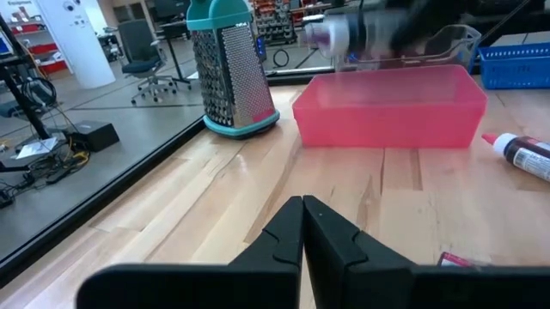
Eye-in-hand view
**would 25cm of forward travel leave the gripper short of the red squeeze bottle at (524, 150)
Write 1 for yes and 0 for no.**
0

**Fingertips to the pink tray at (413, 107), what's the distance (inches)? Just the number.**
11.6

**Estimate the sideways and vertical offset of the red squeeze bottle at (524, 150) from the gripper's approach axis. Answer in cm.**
25.8 to the right, 4.0 down

